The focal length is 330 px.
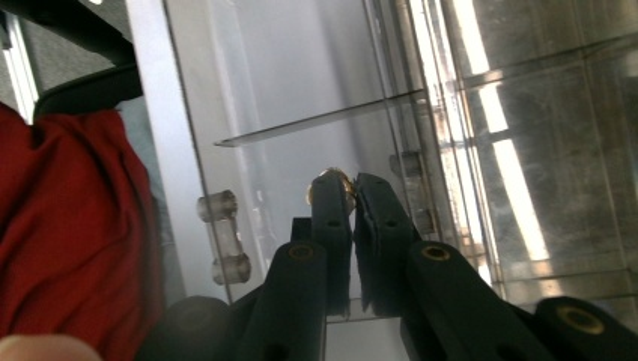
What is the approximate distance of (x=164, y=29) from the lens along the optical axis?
21.6cm

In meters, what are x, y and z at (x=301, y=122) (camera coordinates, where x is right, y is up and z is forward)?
(-0.010, 0.036, 0.201)

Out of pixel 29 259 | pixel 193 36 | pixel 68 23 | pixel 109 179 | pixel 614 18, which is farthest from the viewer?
pixel 68 23

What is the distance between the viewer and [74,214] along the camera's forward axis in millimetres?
299

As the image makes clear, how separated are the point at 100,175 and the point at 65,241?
70 millimetres

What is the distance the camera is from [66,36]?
1.362 feet

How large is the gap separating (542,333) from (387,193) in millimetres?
49

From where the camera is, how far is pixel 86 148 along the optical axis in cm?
33.3

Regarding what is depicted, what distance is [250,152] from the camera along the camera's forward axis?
0.688 ft

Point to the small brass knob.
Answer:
(349,190)

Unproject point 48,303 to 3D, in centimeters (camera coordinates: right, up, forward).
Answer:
(-23.6, -10.7, 28.5)

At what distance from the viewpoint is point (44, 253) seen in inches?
11.18

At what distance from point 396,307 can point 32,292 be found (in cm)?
33.7

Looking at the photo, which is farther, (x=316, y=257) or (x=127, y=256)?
(x=127, y=256)

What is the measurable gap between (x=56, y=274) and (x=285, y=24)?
28.8 cm

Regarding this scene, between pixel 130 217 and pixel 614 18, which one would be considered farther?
pixel 130 217

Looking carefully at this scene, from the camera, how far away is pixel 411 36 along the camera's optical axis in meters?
0.18

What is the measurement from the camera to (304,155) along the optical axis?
0.664ft
